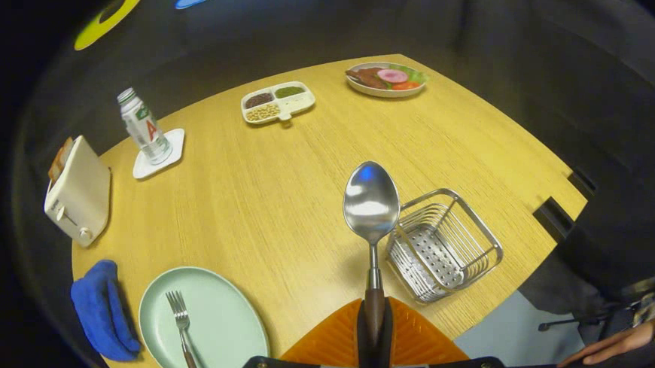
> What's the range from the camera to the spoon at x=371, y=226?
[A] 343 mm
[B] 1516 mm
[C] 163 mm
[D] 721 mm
C
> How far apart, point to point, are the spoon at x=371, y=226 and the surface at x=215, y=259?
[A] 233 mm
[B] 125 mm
A
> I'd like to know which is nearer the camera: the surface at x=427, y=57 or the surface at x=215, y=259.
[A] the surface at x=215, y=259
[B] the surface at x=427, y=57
A
